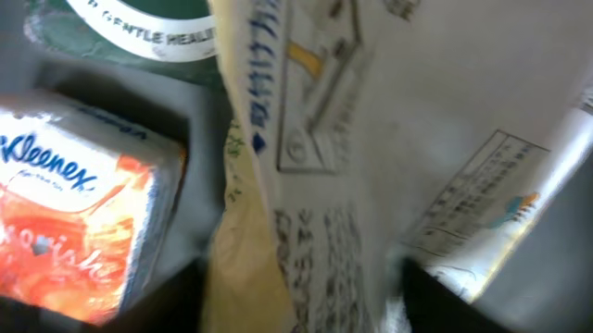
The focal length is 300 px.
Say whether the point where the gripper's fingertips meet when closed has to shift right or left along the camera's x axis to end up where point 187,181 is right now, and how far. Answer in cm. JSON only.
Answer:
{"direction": "left", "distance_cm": 4.1}

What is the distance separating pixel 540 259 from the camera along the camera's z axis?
0.115 meters

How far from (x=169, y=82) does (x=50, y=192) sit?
0.161 ft

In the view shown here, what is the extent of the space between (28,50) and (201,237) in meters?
0.086

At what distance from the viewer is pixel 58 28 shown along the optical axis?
0.075 meters

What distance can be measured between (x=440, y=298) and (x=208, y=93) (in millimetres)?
91

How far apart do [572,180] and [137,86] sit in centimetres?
15.4

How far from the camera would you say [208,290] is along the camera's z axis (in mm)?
78

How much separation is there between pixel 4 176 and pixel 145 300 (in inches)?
2.49

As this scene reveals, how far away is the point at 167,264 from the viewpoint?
0.419ft

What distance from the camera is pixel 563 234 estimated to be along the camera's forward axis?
4.36 inches

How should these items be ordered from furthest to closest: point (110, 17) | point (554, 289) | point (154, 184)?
point (554, 289) → point (154, 184) → point (110, 17)

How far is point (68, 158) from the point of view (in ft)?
0.285

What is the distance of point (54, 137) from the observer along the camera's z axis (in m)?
0.087

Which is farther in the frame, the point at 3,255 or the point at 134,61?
the point at 3,255

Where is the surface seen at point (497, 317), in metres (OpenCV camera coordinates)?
(0.082, 0.063, 0.124)

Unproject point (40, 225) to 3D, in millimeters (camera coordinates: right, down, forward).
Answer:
(-81, 18, 93)

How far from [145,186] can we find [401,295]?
8.0 cm

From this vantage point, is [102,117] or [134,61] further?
[102,117]

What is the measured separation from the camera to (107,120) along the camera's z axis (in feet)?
0.324

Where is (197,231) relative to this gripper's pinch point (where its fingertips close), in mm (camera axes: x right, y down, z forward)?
(-40, -7, 26)

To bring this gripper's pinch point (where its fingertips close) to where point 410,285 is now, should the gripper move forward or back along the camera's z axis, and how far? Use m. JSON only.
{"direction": "back", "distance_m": 0.020}

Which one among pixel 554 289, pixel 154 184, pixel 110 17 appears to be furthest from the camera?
pixel 554 289

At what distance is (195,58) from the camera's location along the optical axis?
7.8cm

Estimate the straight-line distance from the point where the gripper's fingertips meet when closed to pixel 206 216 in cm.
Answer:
4.5

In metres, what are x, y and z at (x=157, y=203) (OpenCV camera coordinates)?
(-0.047, 0.012, 0.100)
